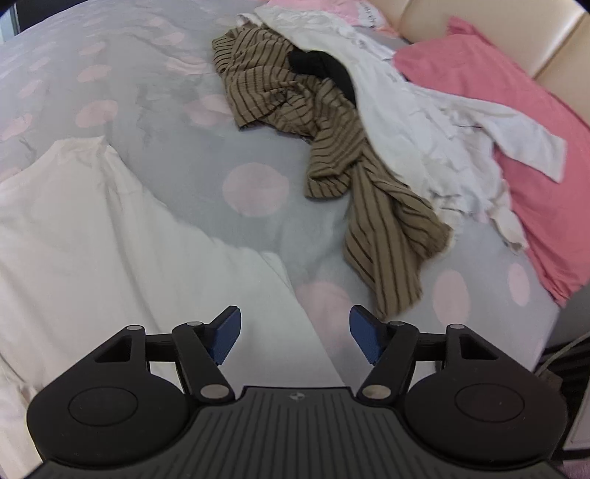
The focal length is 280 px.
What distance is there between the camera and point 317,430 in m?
0.049

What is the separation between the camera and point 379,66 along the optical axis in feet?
0.953

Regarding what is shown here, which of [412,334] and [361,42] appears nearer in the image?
[412,334]

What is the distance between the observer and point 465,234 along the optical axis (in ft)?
1.088

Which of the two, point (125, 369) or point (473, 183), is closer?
point (125, 369)

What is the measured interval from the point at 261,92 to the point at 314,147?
4.21 inches

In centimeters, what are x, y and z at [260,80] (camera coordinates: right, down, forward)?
(-4.7, -21.6, 30.8)

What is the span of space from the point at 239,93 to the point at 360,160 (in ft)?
0.581

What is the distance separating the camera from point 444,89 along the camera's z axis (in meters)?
0.408

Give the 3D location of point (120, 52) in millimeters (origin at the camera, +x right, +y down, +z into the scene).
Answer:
(-354, -390, 360)

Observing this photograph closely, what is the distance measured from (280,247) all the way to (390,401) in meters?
0.212

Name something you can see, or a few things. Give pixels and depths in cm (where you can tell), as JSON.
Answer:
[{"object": "pink pillow", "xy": [547, 212]}, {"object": "cream garment", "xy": [111, 251], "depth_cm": 22.0}, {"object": "white garment", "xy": [424, 122], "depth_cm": 32.3}, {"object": "brown striped garment", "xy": [332, 147], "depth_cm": 30.1}]

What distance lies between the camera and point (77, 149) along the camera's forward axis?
254 mm

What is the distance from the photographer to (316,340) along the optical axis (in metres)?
0.231

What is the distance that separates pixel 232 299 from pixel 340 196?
160 millimetres

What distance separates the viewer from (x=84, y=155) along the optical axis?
0.831 ft

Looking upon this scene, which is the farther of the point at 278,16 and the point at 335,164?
the point at 278,16

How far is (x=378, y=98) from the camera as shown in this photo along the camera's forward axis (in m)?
0.287
